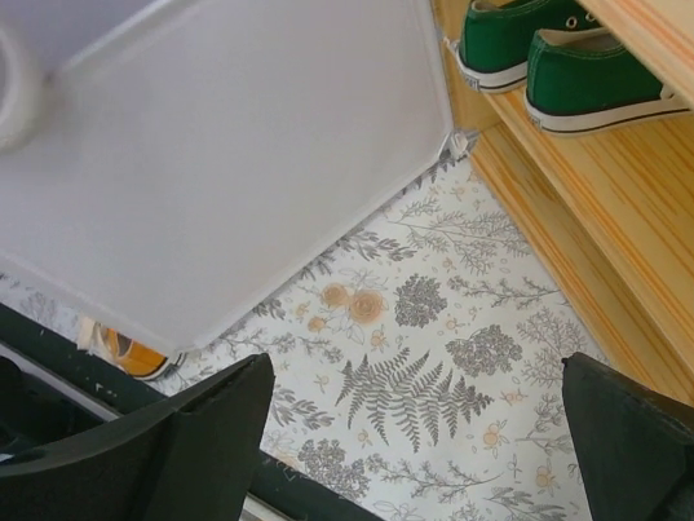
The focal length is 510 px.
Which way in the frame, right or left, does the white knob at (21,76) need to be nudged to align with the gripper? Right
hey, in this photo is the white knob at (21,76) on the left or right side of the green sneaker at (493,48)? Left
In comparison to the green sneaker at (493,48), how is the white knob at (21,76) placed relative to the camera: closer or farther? Closer
